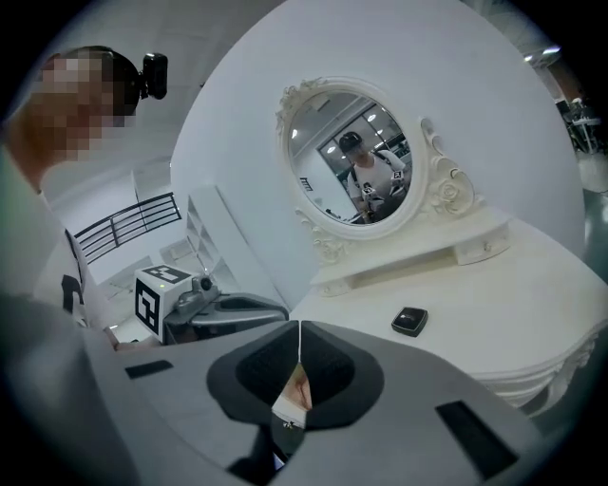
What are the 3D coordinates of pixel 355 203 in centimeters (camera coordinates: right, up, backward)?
(21.4, 18.2, -53.2)

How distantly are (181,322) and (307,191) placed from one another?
644 millimetres

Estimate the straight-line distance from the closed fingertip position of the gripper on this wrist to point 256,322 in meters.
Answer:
0.055

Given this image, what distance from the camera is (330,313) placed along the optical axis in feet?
1.637

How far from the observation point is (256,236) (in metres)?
1.084

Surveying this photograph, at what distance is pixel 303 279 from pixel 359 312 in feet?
1.844

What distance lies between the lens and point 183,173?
1627 millimetres

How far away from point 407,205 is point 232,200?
1.180 m

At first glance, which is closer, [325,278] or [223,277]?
[325,278]

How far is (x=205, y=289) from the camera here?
0.169 metres

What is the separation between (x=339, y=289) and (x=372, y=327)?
249 millimetres

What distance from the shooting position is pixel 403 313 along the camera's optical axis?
276mm

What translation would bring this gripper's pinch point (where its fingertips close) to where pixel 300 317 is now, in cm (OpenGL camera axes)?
(0.3, -24.3, -48.2)

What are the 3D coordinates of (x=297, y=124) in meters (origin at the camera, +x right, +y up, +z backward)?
(-0.017, 0.547, -0.509)

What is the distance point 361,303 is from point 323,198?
0.448 metres

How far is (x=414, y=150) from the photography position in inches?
12.68

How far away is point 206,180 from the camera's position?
4.077ft

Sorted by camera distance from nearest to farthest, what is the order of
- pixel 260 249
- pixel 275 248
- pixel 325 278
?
pixel 325 278 < pixel 275 248 < pixel 260 249

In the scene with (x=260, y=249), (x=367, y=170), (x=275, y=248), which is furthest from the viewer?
(x=260, y=249)

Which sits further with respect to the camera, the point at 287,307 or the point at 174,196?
the point at 174,196

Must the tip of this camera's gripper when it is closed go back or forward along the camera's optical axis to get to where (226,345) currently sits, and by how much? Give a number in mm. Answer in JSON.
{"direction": "back", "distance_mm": 44}

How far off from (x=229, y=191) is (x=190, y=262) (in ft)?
10.321

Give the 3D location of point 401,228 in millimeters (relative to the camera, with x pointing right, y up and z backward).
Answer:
(346, 74, -435)

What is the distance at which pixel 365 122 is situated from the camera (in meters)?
0.382

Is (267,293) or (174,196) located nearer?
(267,293)

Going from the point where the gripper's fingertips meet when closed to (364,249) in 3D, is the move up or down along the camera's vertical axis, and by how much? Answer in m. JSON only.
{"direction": "up", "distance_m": 0.055}

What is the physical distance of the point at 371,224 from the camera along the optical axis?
51.2 cm
